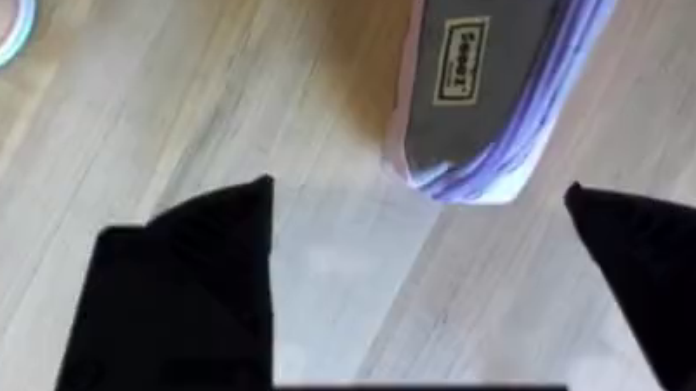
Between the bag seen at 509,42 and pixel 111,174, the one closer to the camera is the bag seen at 509,42.
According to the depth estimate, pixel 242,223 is 14.5cm from the camera.
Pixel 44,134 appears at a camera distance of 34.7cm.
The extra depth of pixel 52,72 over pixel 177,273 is 22.5cm.
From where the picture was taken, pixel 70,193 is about 34.5cm away.
